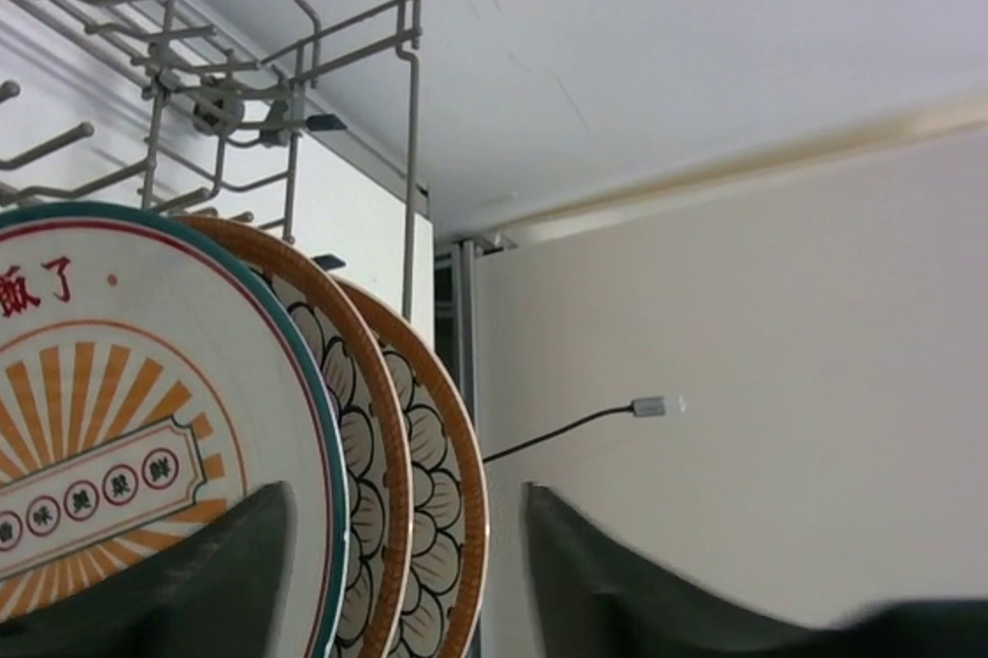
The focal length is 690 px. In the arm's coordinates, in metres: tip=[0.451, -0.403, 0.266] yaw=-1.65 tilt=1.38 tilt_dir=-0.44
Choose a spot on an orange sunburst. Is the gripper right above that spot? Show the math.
Orange sunburst: at (58, 465)
Going straight down, the gripper lands at: (49, 535)
Error right in the picture ≈ -0.002 m
Error up in the picture ≈ 0.021 m
Picture right, in the arm's axes = (cos(yaw), sin(yaw)) = (cos(-1.65), sin(-1.65)) = (-0.079, -0.997)
Picture up, in the arm's axes = (-sin(yaw), cos(yaw)) = (0.997, -0.079)
Move = error right × picture right + error up × picture up = -0.002 × (-0.079, -0.997) + 0.021 × (0.997, -0.079) = (0.021, 0.000) m
Target = tip + move = (0.451, -0.403) + (0.021, 0.000) = (0.472, -0.403) m
Distance to move = √(0.021² + 0.000²) = 0.021 m
Lined up (within 0.02 m)? 0.021 ≥ 0.02, so no
